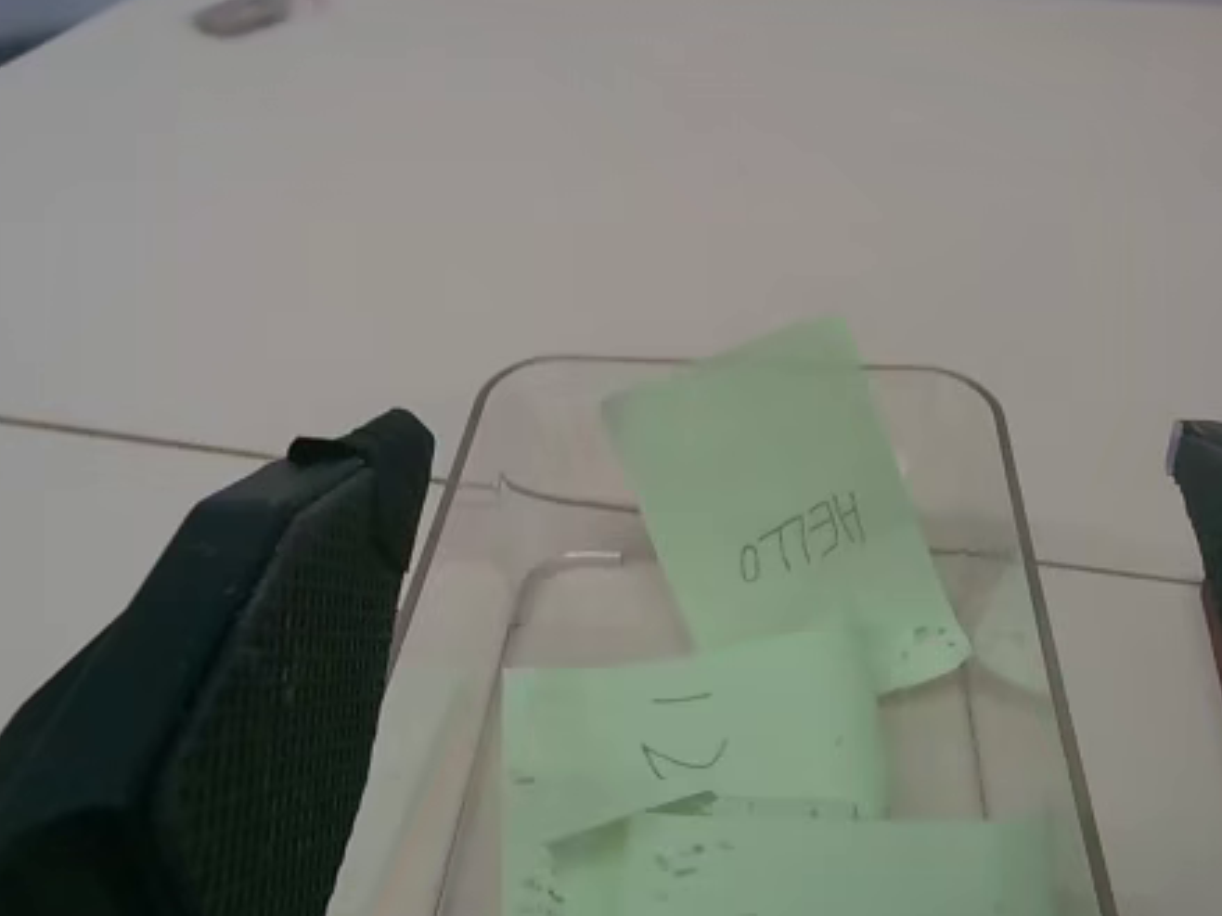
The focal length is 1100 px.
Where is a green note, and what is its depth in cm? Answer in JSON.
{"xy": [783, 527], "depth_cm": 21.0}
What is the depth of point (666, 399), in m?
0.220
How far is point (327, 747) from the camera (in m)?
0.076
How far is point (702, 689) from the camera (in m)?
0.198
